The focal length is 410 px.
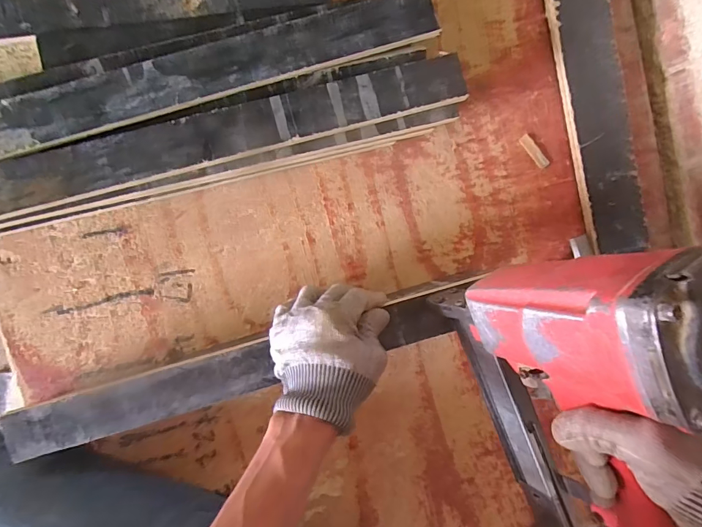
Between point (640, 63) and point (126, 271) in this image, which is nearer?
point (126, 271)

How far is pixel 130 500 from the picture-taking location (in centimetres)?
39.7

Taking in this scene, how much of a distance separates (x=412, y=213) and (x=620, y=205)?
258mm

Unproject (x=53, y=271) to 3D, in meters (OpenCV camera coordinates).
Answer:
(-0.324, 0.008, 0.433)

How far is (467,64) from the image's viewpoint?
18.87 inches

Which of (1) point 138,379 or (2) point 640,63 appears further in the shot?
(2) point 640,63

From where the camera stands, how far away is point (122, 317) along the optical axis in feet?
1.452

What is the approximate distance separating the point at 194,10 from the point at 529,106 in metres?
0.393

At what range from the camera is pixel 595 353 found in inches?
8.72

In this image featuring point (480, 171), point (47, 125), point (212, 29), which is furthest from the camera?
point (480, 171)

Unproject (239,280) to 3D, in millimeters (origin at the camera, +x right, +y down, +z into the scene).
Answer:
(-127, 20, 459)

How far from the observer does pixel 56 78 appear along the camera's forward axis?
1.284 feet

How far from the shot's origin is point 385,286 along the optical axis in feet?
1.582

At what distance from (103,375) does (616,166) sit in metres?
0.647

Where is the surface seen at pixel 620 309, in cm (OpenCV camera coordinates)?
(13.0, 2.2, 20.0)

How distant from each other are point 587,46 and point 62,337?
0.688 metres

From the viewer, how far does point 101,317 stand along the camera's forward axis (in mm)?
441

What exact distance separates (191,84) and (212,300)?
22.5 centimetres

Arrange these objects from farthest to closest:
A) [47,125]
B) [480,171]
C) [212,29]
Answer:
[480,171] > [212,29] > [47,125]

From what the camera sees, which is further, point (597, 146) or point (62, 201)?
point (597, 146)

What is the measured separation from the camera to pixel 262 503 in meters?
0.281

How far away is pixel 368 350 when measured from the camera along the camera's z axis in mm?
359

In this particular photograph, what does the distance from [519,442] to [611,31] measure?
0.477 m
